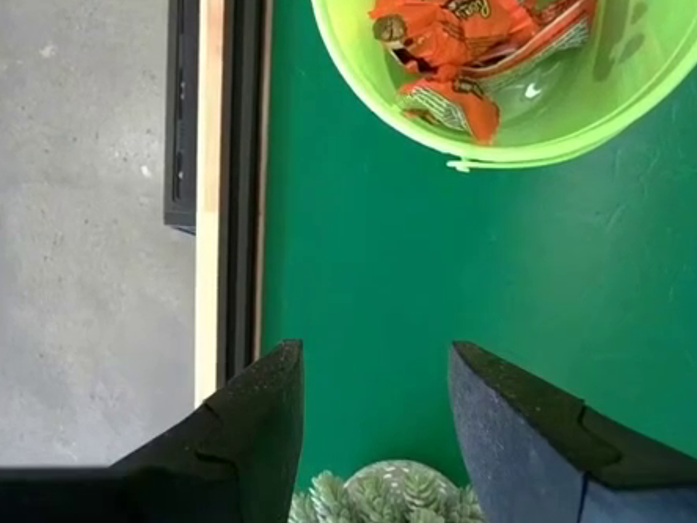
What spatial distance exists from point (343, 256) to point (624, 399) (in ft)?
0.624

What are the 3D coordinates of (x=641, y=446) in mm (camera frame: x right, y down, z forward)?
(37, 23, 64)

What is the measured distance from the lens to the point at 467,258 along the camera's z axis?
1.016 feet

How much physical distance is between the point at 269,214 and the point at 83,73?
3.783 feet

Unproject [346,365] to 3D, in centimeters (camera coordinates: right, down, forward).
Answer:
(-0.2, 6.8, 33.0)

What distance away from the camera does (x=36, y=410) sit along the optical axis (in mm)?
1370

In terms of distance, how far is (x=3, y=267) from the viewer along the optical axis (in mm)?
1328

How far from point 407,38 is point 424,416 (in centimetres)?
22.3

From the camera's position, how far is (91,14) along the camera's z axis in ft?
3.916

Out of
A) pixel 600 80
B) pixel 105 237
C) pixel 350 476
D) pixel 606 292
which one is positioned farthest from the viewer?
pixel 105 237

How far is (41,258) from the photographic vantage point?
1.304m

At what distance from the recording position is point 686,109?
281 millimetres

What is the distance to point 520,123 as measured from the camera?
283 millimetres

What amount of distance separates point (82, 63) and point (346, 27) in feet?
4.127

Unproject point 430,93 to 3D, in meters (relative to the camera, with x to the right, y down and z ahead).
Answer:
(0.039, -0.080, 0.246)

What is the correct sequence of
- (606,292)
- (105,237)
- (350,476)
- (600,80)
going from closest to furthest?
(600,80)
(606,292)
(350,476)
(105,237)

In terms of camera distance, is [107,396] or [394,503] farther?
[107,396]

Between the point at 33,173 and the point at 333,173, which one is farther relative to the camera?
the point at 33,173

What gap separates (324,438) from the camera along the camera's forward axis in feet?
1.113

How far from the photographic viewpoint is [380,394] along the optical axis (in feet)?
1.081

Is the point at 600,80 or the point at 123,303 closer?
the point at 600,80

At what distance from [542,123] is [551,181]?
42mm
